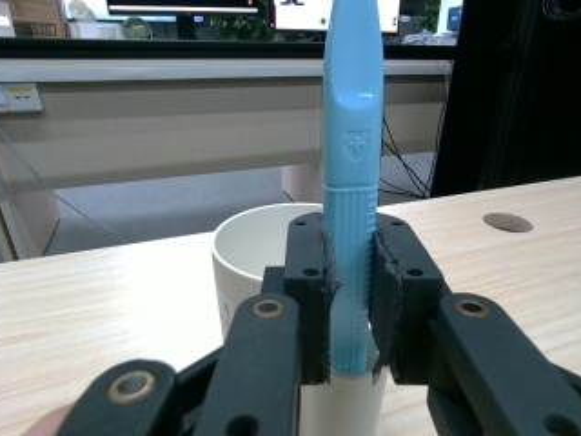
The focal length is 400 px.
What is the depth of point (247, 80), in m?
1.47
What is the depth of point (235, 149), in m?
1.56
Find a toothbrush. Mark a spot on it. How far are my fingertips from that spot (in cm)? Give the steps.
Where the fingertips would meet: pixel (347, 244), depth ≈ 11.4 cm
Toothbrush: pixel (353, 104), depth ≈ 8.2 cm
Ahead = object depth - fingertip depth = 8.2 - 11.4 = -3.2 cm
Right of the fingertips ≈ -0.2 cm
Down from the fingertips ≈ -3.1 cm
Total distance = sqrt(ahead^2 + right^2 + down^2) = sqrt((-3.2)^2 + (-0.2)^2 + (-3.1)^2) = 4.5 cm
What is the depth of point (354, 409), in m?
0.12
